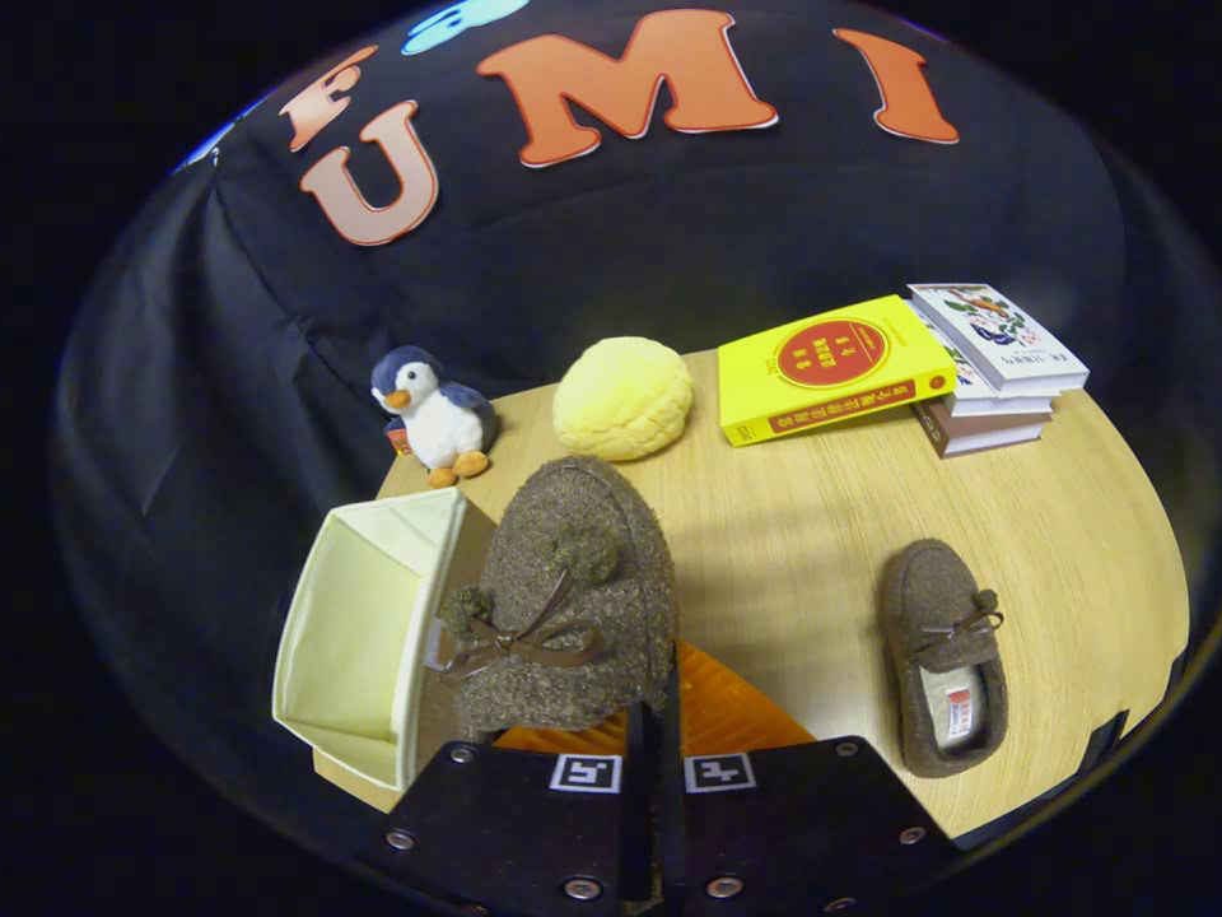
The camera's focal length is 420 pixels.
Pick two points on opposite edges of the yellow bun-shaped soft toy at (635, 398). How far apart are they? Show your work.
Real span ~ 15.6 cm
Opposite edges: (554, 398), (691, 398)
Apparent span = 691 - 554 = 137 px
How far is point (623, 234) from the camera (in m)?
0.533
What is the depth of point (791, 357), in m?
0.474
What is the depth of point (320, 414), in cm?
73.9
